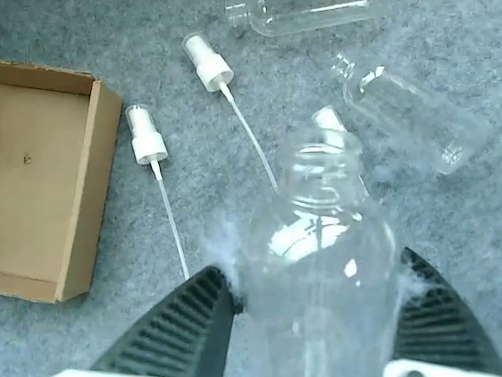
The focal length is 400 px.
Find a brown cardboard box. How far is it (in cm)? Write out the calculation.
Position in the image: (83, 195)
Endpoints: (21, 298), (52, 67)
Apparent span = sqrt((52 - 21)^2 + (298 - 67)^2) = 233 px
Actual span ≈ 15.7 cm
Depth = focal length * actual span / apparent span = 400 * 15.7 / 233 = 27.0 cm
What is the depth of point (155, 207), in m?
0.306
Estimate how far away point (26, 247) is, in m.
0.309
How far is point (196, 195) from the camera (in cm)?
30.5
